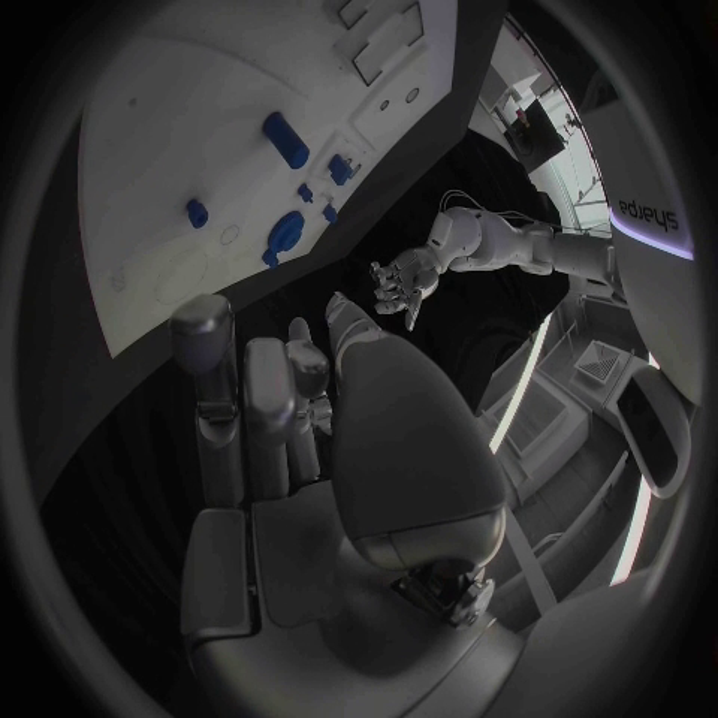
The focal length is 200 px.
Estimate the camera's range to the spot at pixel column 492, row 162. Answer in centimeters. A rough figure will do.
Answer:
88
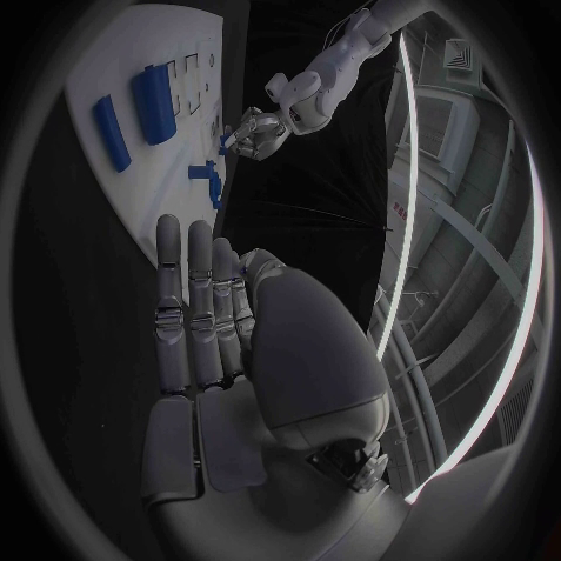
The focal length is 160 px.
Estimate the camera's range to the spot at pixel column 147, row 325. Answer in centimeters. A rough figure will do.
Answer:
14
